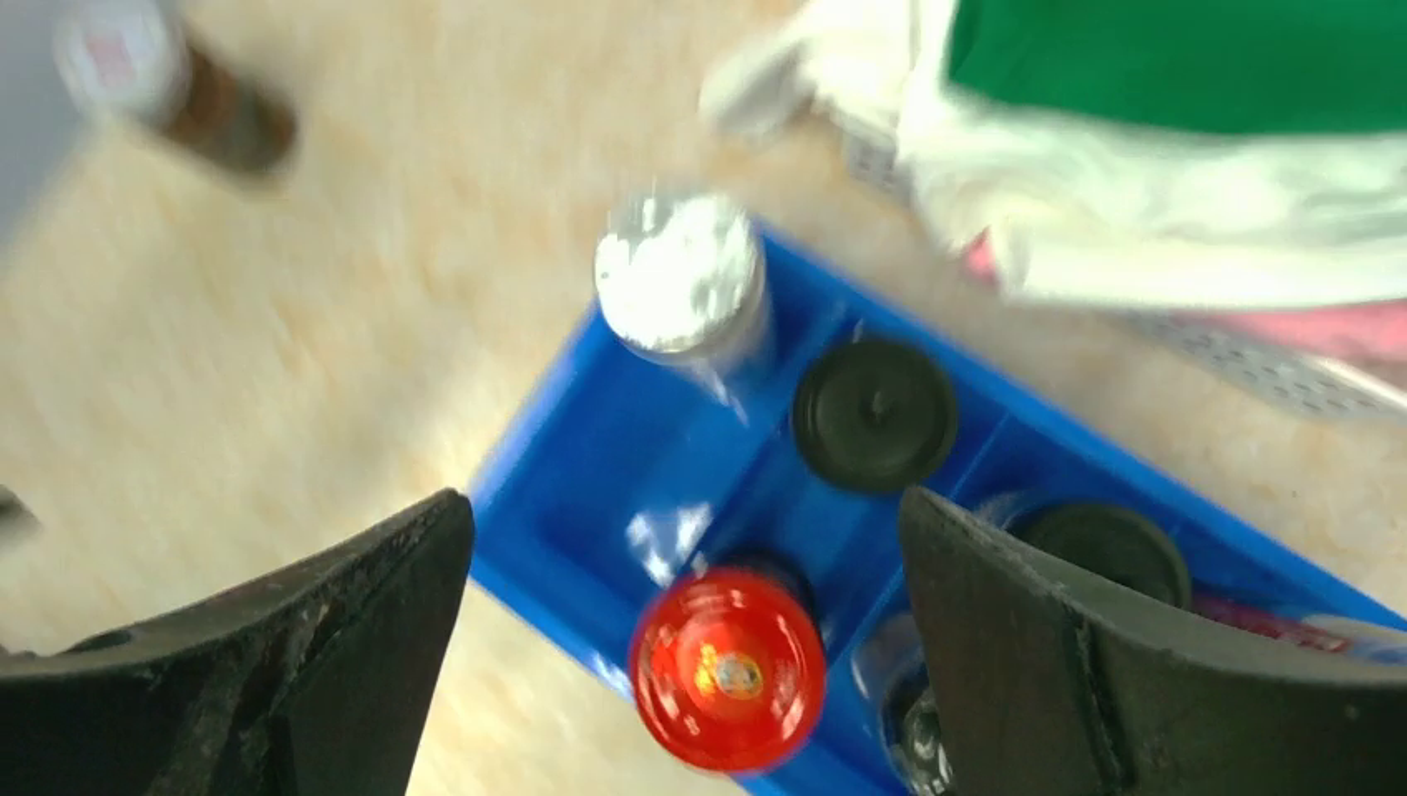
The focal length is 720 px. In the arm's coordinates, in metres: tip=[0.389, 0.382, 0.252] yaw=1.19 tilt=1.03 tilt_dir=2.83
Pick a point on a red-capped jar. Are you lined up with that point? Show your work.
Red-capped jar: at (725, 647)
Where the gripper would land if it went straight down: (743, 509)
Error right in the image: about 0.001 m
Error up in the image: about -0.046 m
Image right, in the arm's axes = (cos(yaw), sin(yaw)) = (cos(1.19), sin(1.19)) = (0.372, 0.928)
Image up, in the arm's axes = (-sin(yaw), cos(yaw)) = (-0.928, 0.372)
Move = error right * image right + error up * image up = 0.001 * (0.372, 0.928) + (-0.046) * (-0.928, 0.372) = (0.043, -0.016) m
Goal = tip + move = (0.389, 0.382) + (0.043, -0.016) = (0.432, 0.366) m
Distance to move = sqrt(0.043^2 + (-0.016)^2) = 0.046 m
Lined up (within 0.02 m)? 0.046 >= 0.02, so no
